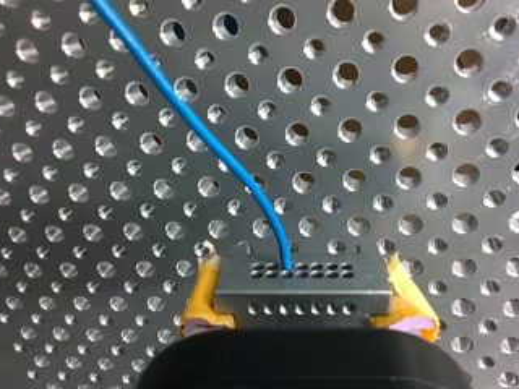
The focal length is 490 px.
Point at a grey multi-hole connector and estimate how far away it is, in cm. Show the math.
Pixel: (328, 294)
Endpoints: (214, 293), (389, 290)
Size in the image = sqrt((389 - 214)^2 + (293 - 290)^2) = 175 px
Real size: about 4.0 cm
Distance = focal length * real size / size in the image = 490 * 4.0 / 175 = 11.2 cm
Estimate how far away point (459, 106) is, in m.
0.169
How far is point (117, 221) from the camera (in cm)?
21.7
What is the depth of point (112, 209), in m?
0.216
